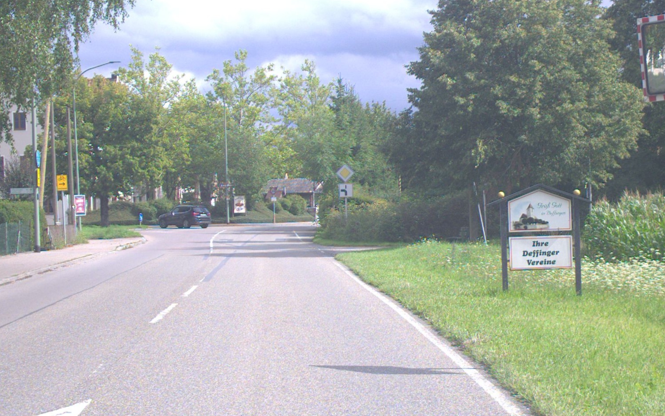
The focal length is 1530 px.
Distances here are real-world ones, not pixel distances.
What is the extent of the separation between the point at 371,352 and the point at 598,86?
3430cm

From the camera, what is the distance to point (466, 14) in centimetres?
5119

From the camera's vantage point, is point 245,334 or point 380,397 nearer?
point 380,397

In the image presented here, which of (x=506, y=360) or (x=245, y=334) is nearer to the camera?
(x=506, y=360)

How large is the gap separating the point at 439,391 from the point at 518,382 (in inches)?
25.0

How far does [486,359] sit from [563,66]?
35.1 m

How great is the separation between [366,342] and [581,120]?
3299cm

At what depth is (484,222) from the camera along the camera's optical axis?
5168 cm

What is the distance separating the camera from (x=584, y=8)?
51912mm

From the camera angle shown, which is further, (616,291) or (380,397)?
(616,291)

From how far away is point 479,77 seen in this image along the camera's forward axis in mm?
48372

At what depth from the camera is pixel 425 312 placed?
2023 centimetres

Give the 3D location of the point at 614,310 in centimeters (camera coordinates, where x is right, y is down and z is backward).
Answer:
(381, 138, -2062)

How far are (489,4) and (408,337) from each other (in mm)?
33936

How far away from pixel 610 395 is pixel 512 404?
0.73 metres

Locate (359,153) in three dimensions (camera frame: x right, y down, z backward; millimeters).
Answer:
(1293, -2600, -72969)

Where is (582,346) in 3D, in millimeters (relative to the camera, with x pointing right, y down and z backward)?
(2393, 1312, -14588)

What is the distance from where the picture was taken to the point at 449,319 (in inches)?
713

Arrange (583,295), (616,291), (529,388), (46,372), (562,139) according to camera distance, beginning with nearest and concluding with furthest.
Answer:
(529,388)
(46,372)
(583,295)
(616,291)
(562,139)

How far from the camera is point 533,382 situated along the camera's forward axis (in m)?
11.7

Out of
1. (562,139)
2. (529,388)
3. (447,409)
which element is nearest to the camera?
(447,409)

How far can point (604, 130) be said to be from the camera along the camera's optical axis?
5166 centimetres

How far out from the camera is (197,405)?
11.0 m
